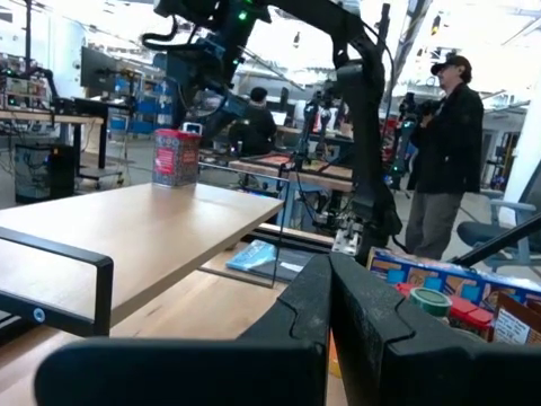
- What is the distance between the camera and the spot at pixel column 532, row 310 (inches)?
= 14.0
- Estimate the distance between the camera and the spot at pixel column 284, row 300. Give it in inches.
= 2.9
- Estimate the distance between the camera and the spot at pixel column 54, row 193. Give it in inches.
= 139.1
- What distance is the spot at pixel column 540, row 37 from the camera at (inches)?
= 146.5
